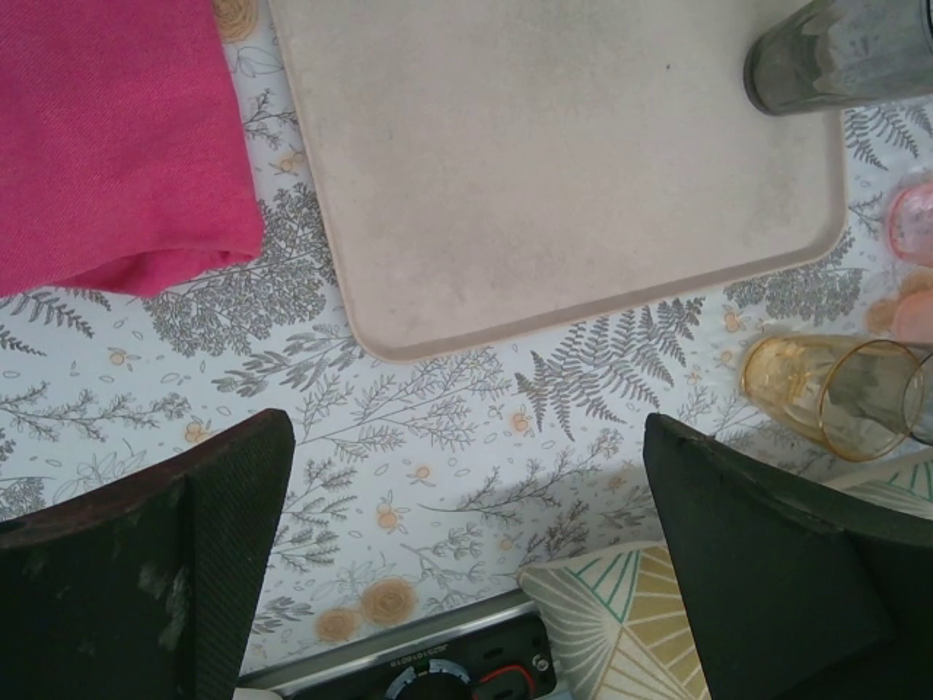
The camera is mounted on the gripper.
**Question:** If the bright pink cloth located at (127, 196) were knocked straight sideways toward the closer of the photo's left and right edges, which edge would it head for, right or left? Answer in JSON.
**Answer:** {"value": "left"}

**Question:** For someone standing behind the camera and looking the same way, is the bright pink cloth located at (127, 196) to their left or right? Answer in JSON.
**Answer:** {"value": "left"}

